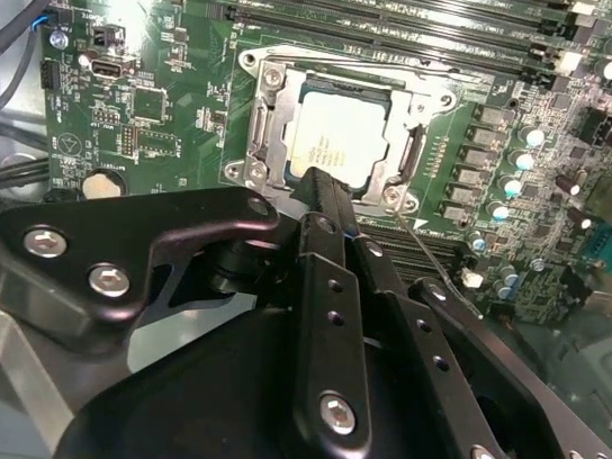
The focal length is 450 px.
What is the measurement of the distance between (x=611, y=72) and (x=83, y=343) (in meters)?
0.234

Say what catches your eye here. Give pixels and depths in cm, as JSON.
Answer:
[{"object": "cpu", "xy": [335, 142], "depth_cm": 21.6}]

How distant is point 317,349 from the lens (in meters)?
0.073

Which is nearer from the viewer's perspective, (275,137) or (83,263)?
(83,263)

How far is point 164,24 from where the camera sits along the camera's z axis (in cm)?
19.8

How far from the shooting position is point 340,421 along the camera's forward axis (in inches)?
2.49

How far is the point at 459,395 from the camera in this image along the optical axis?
0.259 feet

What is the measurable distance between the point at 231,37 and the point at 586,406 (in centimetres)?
23.9

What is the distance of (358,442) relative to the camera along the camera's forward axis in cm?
6.2

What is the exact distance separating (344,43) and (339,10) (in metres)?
0.014

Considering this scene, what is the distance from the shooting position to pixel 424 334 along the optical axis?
9.2cm

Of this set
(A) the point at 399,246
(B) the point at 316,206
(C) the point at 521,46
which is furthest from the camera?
(A) the point at 399,246

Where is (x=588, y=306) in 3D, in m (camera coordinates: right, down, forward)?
(0.151, 0.041, 0.242)

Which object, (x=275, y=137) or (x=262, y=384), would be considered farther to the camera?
(x=275, y=137)

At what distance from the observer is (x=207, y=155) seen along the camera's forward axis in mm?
228

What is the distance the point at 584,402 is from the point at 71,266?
23.7 centimetres

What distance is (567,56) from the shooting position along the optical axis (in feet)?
0.615

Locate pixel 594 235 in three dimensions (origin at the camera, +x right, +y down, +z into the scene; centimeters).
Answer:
(15.9, 0.3, 24.8)
